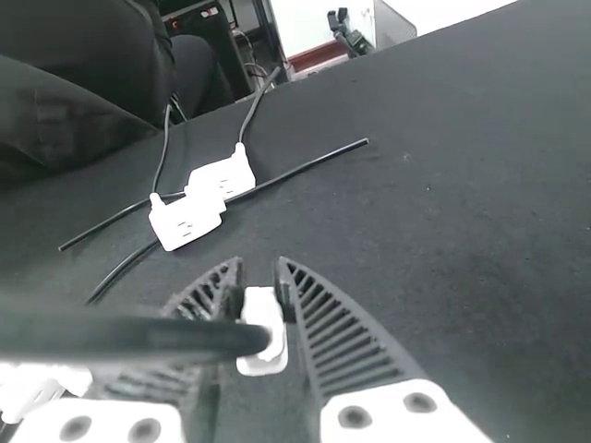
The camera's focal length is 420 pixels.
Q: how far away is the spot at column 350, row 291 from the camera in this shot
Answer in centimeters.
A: About 26.2cm
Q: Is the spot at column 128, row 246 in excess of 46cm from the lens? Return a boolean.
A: False
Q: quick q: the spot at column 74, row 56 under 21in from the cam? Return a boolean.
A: True
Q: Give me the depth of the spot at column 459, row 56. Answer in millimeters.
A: About 376mm
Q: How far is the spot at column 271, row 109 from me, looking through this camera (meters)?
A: About 0.411m
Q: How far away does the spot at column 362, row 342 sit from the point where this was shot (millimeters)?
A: About 94mm
